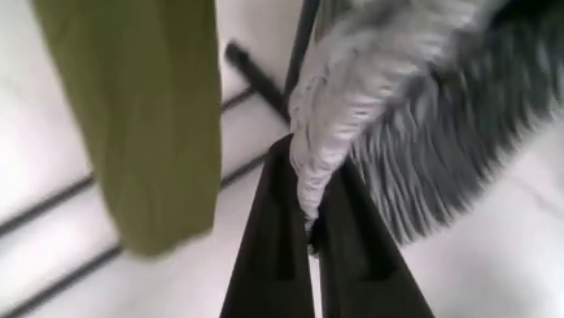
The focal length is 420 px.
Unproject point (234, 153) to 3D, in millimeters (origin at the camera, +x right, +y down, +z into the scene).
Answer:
(-97, -11, 849)

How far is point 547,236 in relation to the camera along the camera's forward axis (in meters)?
0.872

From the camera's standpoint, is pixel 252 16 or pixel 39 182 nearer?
pixel 39 182

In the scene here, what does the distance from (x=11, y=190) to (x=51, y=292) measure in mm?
208

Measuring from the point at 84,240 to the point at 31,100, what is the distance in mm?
327

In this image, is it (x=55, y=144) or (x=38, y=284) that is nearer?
(x=38, y=284)

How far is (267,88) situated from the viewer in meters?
0.908

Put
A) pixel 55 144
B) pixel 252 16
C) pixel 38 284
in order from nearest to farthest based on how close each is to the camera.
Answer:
pixel 38 284 < pixel 55 144 < pixel 252 16

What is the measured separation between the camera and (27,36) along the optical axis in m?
0.903

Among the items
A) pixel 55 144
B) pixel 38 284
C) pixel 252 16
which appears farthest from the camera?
pixel 252 16

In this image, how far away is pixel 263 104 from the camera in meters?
0.912

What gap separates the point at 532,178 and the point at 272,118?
0.585 metres

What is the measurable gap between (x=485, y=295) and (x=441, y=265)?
9.3cm

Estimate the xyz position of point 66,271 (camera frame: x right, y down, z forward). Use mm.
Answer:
(-361, 189, 692)

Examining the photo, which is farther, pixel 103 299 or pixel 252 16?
pixel 252 16

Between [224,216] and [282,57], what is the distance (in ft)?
1.320

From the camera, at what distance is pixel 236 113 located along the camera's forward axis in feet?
2.924

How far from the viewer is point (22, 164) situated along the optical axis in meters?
0.766

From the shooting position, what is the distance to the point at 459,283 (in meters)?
0.795

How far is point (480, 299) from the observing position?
0.787 metres

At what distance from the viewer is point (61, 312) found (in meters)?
0.666

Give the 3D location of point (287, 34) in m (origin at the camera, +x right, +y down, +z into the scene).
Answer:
(0.012, -0.298, 1.010)

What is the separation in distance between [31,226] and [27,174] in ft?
0.342
